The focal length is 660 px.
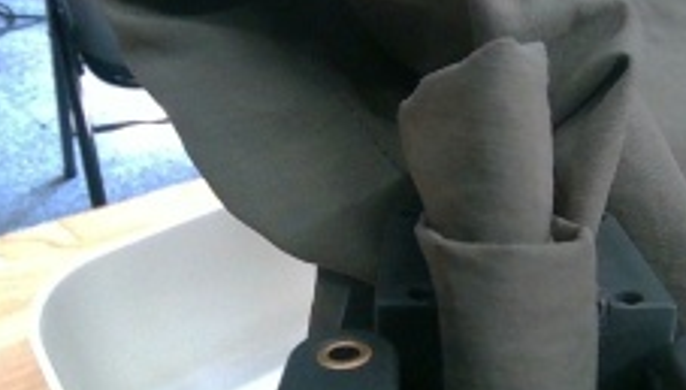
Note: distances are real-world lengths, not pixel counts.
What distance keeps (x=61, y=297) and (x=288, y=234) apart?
178mm

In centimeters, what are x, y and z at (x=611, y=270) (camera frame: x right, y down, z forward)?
(3.5, 1.0, 8.1)

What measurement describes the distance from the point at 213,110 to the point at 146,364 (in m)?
0.232

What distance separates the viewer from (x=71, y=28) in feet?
3.118

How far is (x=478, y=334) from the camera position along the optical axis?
0.068 metres

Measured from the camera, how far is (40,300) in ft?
0.792

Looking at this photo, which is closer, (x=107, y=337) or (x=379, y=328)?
(x=379, y=328)

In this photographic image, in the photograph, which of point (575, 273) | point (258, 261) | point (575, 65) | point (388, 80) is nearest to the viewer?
point (575, 273)

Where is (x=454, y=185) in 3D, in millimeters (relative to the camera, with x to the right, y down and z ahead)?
(13, -1, 74)

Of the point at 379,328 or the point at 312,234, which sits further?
the point at 312,234

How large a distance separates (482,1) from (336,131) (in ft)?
0.106

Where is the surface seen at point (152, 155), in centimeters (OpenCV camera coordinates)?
(-39.0, -8.0, 144.1)

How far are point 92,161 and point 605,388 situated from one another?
1.040m

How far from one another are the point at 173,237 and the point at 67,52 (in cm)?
76.3

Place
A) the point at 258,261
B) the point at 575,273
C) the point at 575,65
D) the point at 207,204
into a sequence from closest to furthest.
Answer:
1. the point at 575,273
2. the point at 575,65
3. the point at 258,261
4. the point at 207,204

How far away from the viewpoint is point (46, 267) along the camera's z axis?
1.255 ft

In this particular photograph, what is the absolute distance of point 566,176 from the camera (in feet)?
0.282

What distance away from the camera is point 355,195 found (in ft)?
0.338

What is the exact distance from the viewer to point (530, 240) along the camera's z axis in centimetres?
7.1

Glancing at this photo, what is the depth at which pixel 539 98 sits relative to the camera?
0.072 m

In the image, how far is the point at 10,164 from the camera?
1.413m

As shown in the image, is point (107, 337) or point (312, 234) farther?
point (107, 337)

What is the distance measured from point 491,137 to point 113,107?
163.7cm
